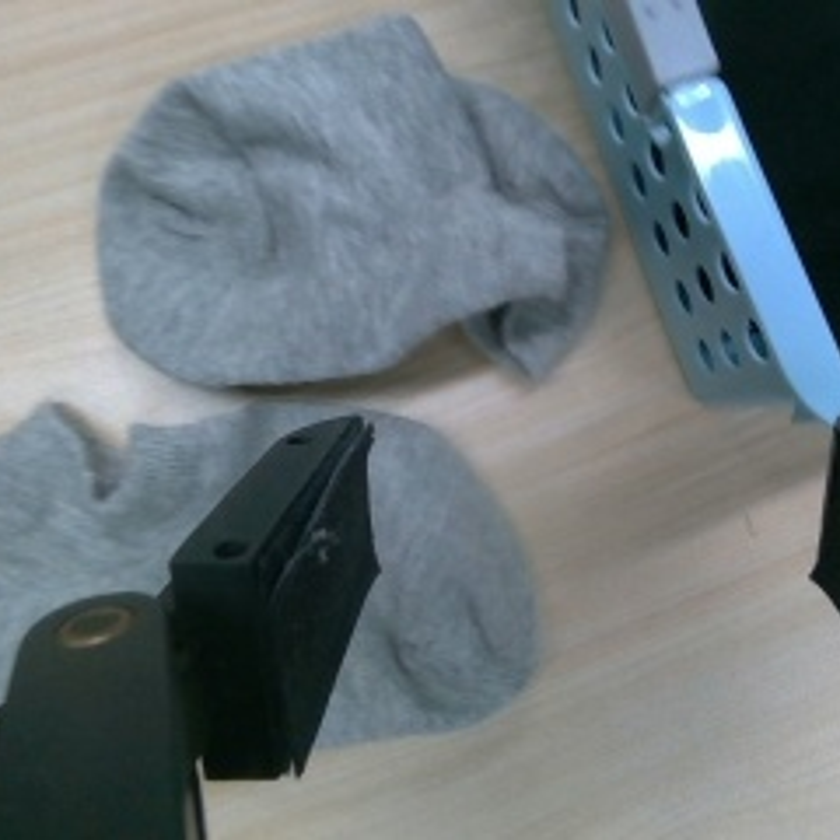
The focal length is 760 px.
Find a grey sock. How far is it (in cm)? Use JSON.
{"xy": [351, 204], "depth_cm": 18.3}
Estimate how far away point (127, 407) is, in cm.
18.3
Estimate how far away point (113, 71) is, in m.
0.184
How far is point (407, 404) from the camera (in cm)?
19.3
